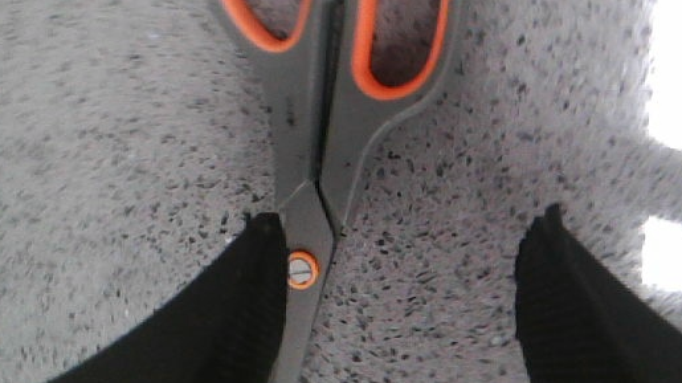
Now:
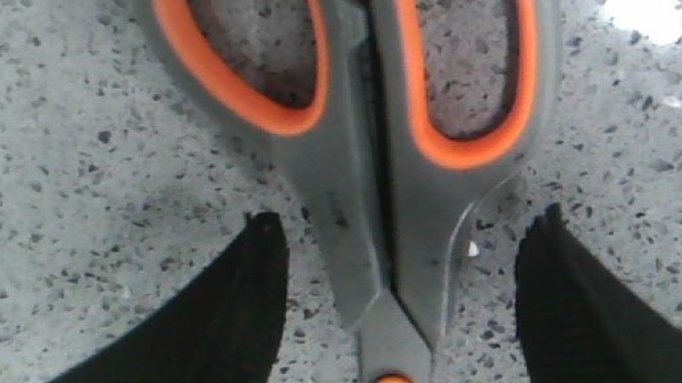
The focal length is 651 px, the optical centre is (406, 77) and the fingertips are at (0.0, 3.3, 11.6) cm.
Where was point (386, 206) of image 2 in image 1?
[325, 120]
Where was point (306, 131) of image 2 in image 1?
[282, 51]
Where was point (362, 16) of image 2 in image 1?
out of view
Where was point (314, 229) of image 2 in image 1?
[273, 131]
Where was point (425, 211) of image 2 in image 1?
[349, 126]
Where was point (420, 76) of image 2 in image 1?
[367, 31]
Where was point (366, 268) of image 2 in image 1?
[300, 160]
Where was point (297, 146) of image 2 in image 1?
[274, 61]
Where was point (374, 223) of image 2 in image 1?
[313, 129]
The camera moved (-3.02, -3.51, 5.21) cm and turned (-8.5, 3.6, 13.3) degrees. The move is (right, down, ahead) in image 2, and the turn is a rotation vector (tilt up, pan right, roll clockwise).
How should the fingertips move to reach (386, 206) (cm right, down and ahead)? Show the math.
In image 1: (325, 120)
Lens distortion: small
With the camera's turn undone = (325, 120) rotated by (8.5, -3.6, -13.3) degrees = (284, 46)
Parallax in y = 46 - 206 = -160 px
Pixels from centre = 46 - 77 = -31 px
Depth = (focal length * move down - pixels from centre * move ahead) / parallax = (651 * (-3.51) - (-31) * 5.21) / (-160) = (-2285.01 - (-161.51)) / (-160) = -2123.5 / (-160) = 13.3 cm
Right of the camera = (x - centre x) * depth / focal length = (386 - 406) * 13.3 / 651 = -0.4 cm
Down from the camera = (y - centre y) * depth / focal length = (206 - 77) * 13.3 / 651 = 2.6 cm
Offset = (right, down, depth) - fingertips = (-0.4, 2.6, 13.3) - (0.0, 3.3, 11.6) = (-0.4, -0.7, 1.7) cm
Is that point where the fingertips would close? no
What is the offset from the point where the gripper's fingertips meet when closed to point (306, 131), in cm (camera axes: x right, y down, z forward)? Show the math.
In image 1: (282, 51)
Lens distortion: small
With the camera's turn undone = (282, 51) rotated by (8.5, -3.6, -13.3) degrees = (223, -12)
Parallax in y = -12 - 131 = -143 px
Pixels from centre = -12 - 77 = -89 px
Depth = (focal length * move down - pixels from centre * move ahead) / parallax = (651 * (-3.51) - (-89) * 5.21) / (-143) = (-2285.01 - (-463.69)) / (-143) = -1821.32 / (-143) = 12.7 cm
Right of the camera = (x - centre x) * depth / focal length = (306 - 406) * 12.7 / 651 = -2.0 cm
Down from the camera = (y - centre y) * depth / focal length = (131 - 77) * 12.7 / 651 = 1.1 cm
Offset = (right, down, depth) - fingertips = (-2.0, 1.1, 12.7) - (0.0, 3.3, 11.6) = (-2.0, -2.2, 1.1) cm
Is that point where the fingertips would close? no
